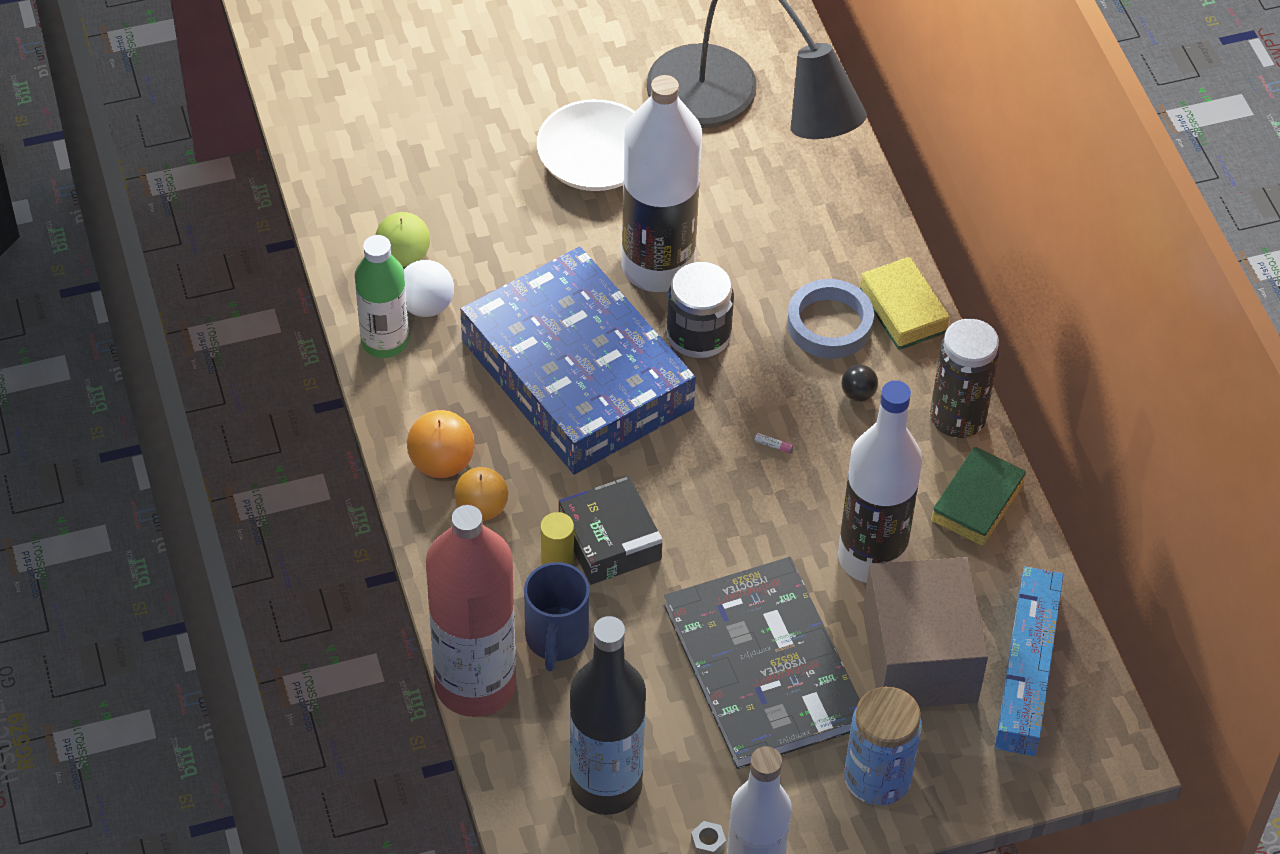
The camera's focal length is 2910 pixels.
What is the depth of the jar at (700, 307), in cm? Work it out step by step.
Actual size ~ 11.1 cm
Edges: (700, 262), (700, 357)
Size in pixels = 357 - 262 = 95 px
Depth = focal length * actual size / size in pixels = 2910 * 11.1 / 95 = 340.0 cm
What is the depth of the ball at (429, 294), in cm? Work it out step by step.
Actual size ~ 6.5 cm
Edges: (427, 260), (431, 315)
Size in pixels = sqrt((431 - 427)**2 + (315 - 260)**2) = 55 px
Depth = focal length * actual size / size in pixels = 2910 * 6.5 / 55 = 343.9 cm
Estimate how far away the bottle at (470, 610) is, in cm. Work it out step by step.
Actual size ~ 8.6 cm
Edges: (429, 612), (513, 609)
Size in pixels = sqrt((513 - 429)**2 + (612 - 609)**2) = 84 px
Depth = focal length * actual size / size in pixels = 2910 * 8.6 / 84 = 297.9 cm
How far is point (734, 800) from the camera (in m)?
2.886
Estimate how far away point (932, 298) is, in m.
3.418
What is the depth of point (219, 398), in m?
4.520
